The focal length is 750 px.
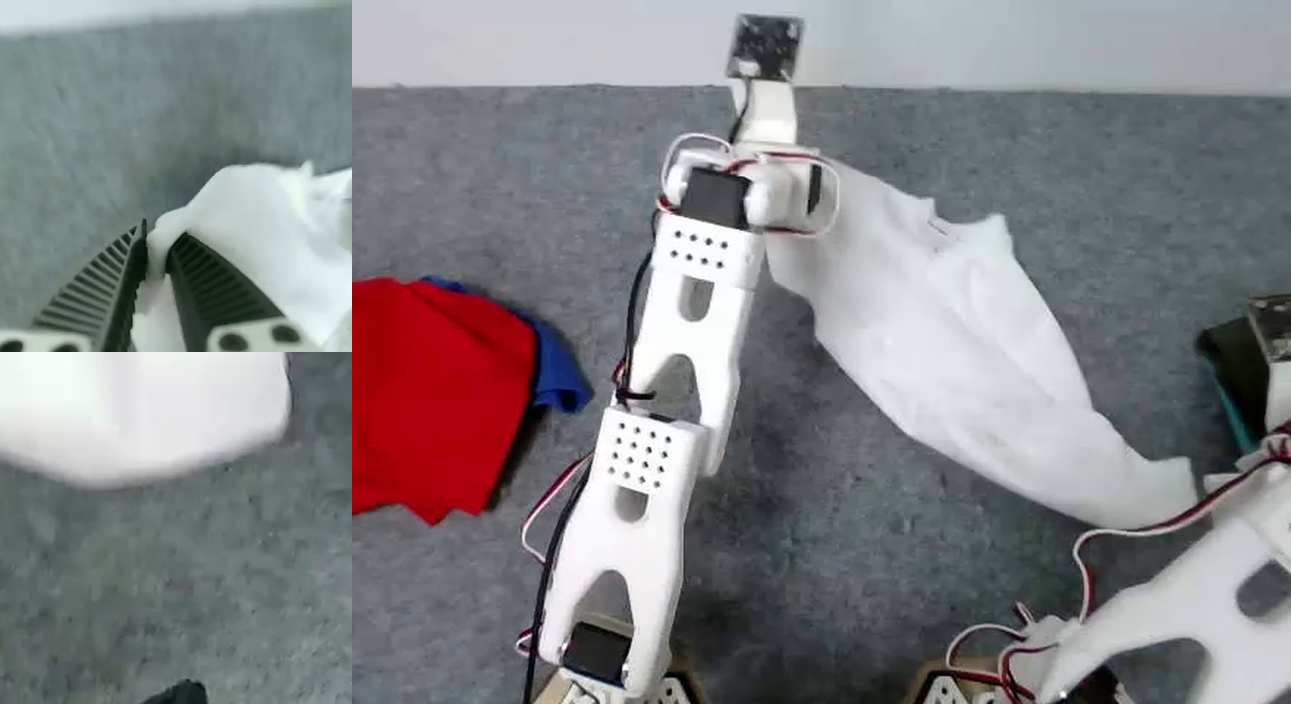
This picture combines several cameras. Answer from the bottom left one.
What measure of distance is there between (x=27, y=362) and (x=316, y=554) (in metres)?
0.110

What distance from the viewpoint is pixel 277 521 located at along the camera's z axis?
25.2cm

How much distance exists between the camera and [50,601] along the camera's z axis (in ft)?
0.822

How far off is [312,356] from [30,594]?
119 mm

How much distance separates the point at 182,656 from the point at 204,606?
0.019 meters

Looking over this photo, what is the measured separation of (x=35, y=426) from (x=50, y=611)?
5.9 centimetres

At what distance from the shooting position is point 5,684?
254 mm

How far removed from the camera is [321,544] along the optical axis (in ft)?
0.835

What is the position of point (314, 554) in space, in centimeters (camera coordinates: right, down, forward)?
(4.7, 0.9, 25.5)

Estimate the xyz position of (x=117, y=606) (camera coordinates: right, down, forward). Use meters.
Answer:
(-0.019, 0.026, 0.253)

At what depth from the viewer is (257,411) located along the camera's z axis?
24.4 cm

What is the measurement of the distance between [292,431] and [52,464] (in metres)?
0.077

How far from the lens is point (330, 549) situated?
10.05 inches

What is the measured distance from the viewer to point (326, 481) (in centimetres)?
25.0

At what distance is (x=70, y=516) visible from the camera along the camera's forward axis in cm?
24.6

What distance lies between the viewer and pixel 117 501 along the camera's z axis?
246 millimetres

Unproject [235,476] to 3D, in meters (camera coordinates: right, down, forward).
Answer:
(0.020, -0.017, 0.247)
